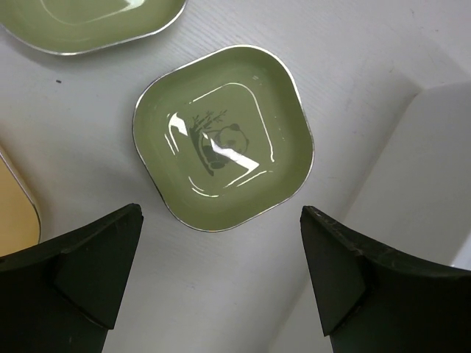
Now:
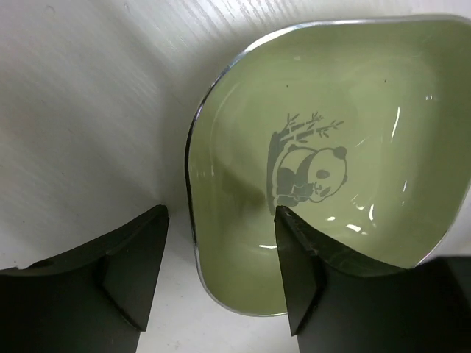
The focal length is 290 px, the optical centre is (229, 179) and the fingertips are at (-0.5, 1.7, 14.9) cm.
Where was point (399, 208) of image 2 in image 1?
[285, 144]
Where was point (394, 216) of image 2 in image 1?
[286, 153]
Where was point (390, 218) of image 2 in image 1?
[284, 155]
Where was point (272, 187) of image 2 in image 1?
[203, 158]
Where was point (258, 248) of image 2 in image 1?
[213, 198]
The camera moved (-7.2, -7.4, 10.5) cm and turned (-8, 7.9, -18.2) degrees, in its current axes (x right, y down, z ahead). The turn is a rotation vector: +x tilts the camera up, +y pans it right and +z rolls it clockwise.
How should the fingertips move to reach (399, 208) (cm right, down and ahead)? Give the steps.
Match in image 1: (285, 144)
Lens distortion: small
Corrected for the turn = (285, 144) rotated by (8, -7.9, 18.2) degrees = (260, 117)
Shift in x = 260 - 399 = -139 px
Pixels from centre = 260 - 229 = 31 px
Depth = (focal length * move right - pixels from centre * move ahead) / shift = (290 * (-7.2) - 31 * 10.5) / (-139) = (-2088 - 325.5) / (-139) = -2413.5 / (-139) = 17.4 cm
Right of the camera = (x - centre x) * depth / focal length = (399 - 229) * 17.4 / 290 = 10.2 cm
Down from the camera = (y - centre y) * depth / focal length = (208 - 179) * 17.4 / 290 = 1.7 cm
Offset = (right, down, depth) - fingertips = (10.2, 1.7, 17.4) - (-0.5, 1.7, 14.9) = (10.7, 0.0, 2.5) cm
Between the fingers? no
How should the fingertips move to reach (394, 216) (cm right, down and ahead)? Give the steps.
Match in image 1: (286, 153)
Lens distortion: small
Corrected for the turn = (286, 153) rotated by (8, -7.9, 18.2) degrees = (258, 126)
Shift in x = 258 - 394 = -136 px
Pixels from centre = 258 - 229 = 29 px
Depth = (focal length * move right - pixels from centre * move ahead) / shift = (290 * (-7.2) - 29 * 10.5) / (-136) = (-2088 - 304.5) / (-136) = -2392.5 / (-136) = 17.6 cm
Right of the camera = (x - centre x) * depth / focal length = (394 - 229) * 17.6 / 290 = 10.0 cm
Down from the camera = (y - centre y) * depth / focal length = (216 - 179) * 17.6 / 290 = 2.2 cm
Offset = (right, down, depth) - fingertips = (10.0, 2.2, 17.6) - (-0.5, 1.7, 14.9) = (10.5, 0.5, 2.7) cm
Between the fingers? no
